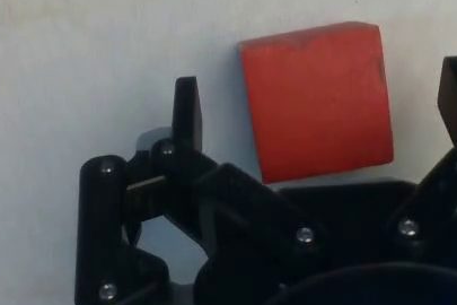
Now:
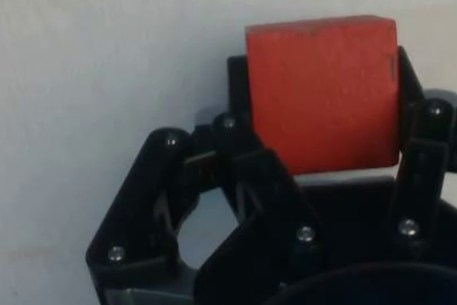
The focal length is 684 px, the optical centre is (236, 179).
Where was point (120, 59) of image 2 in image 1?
[143, 86]
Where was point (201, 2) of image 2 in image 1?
[230, 29]
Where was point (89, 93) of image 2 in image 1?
[110, 121]
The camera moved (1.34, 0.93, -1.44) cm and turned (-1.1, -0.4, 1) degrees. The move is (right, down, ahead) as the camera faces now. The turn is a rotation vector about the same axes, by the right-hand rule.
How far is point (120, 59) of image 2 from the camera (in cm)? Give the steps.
In image 1: (143, 86)
Lens distortion: small
Corrected for the turn = (143, 86) rotated by (1.1, 0.4, -1) degrees = (146, 74)
Parallax in x = 146 − 120 = 26 px
Pixels from centre = 146 − 236 = -90 px
Depth = (focal length × move right − pixels from centre × move ahead) ÷ parallax = (684 × 1.34 − (-90) × (-1.44)) ÷ 26 = (916.56 − 129.6) ÷ 26 = 786.96 ÷ 26 = 30.3 cm
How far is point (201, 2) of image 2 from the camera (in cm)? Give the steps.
In image 1: (230, 29)
Lens distortion: small
Corrected for the turn = (230, 29) rotated by (1.1, 0.4, -1) degrees = (232, 15)
Parallax in x = 232 − 201 = 31 px
Pixels from centre = 232 − 236 = -4 px
Depth = (focal length × move right − pixels from centre × move ahead) ÷ parallax = (684 × 1.34 − (-4) × (-1.44)) ÷ 31 = (916.56 − 5.76) ÷ 31 = 910.8 ÷ 31 = 29.4 cm
